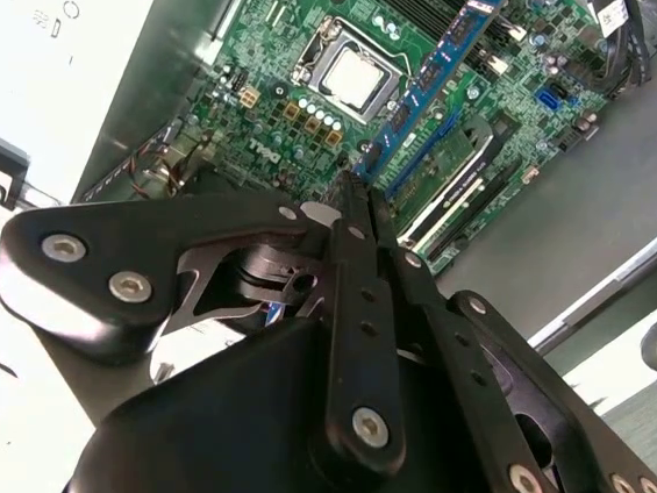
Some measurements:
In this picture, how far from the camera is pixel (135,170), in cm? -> approx. 29.2 centimetres
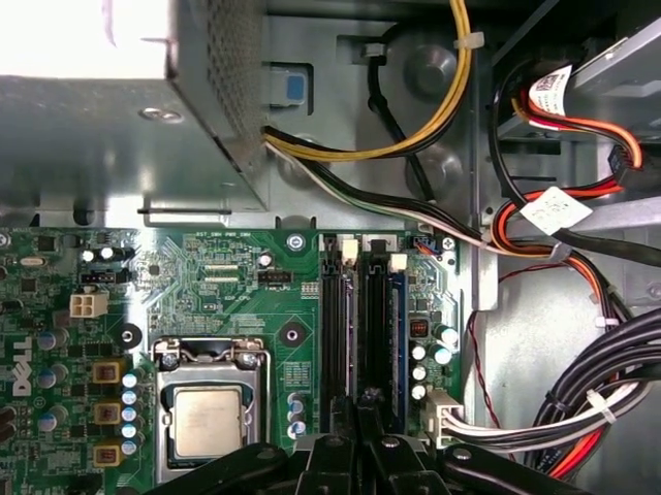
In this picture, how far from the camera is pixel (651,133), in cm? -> approx. 19.0 centimetres
